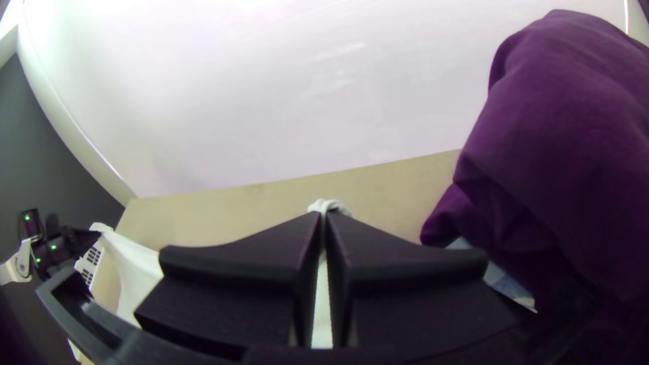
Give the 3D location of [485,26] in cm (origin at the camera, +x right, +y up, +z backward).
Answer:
(24.0, 19.3, -24.6)

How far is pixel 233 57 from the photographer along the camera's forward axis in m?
0.346

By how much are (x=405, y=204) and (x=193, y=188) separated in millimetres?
664

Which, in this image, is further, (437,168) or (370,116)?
(370,116)

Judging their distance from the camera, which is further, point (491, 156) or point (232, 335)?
point (491, 156)

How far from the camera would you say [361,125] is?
413 mm

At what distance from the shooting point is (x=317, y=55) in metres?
0.333

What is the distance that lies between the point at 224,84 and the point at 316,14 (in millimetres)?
212

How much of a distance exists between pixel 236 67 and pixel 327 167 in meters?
0.276

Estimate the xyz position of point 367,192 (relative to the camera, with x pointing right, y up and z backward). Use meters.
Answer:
(0.052, -0.047, -0.283)

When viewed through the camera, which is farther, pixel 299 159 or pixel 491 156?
pixel 299 159

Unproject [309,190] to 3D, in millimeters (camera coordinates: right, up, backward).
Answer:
(-21, -49, -322)

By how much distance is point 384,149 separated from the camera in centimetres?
44.2

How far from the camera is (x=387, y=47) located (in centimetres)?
30.8

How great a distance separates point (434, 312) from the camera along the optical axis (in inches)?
1.22

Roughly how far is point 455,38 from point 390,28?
10.2 cm

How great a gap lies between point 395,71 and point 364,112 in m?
0.093

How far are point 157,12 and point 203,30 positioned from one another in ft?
0.386

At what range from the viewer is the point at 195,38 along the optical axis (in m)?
0.321

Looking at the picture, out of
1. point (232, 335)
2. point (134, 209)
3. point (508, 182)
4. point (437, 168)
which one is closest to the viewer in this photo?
point (232, 335)

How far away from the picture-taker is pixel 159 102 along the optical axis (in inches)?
16.92

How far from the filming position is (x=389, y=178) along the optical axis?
0.287 m

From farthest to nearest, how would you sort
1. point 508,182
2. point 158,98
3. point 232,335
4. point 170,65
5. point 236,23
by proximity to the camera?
point 158,98, point 170,65, point 236,23, point 508,182, point 232,335
